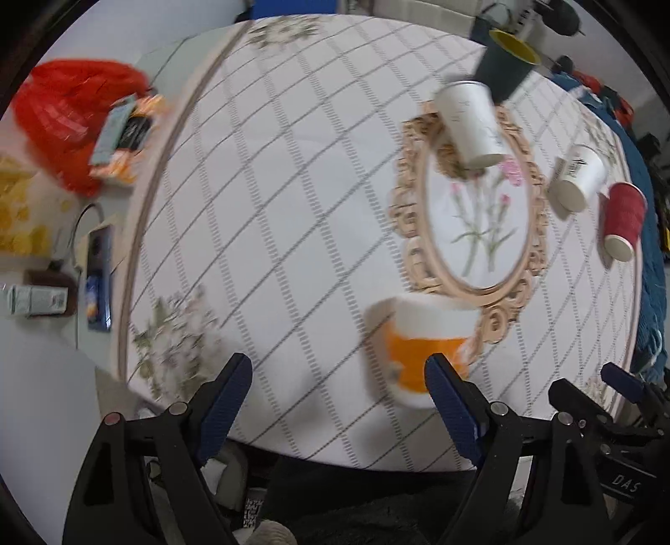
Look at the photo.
Q1. Could you tell me how far apart the surface at (132, 360) and the diamond-lattice cloth @ (268, 209) really are?
A1. ~285 mm

Q2. depth of the surface at (356, 426)
A2. ~246 mm

Q3. Not the pixel distance, the real one: how far is the surface at (455, 148) from the surface at (141, 346)?
A3. ~475 mm

Q4. How far does the surface at (141, 346) lie from the point of view of this shot?
A4. ~262 mm

Q5. So how far away from us is the diamond-lattice cloth @ (268, 209) in this picture?
A5. ~262 mm

Q6. What depth would a depth sensor at the camera report for the surface at (498, 266)?
A6. ~247 mm

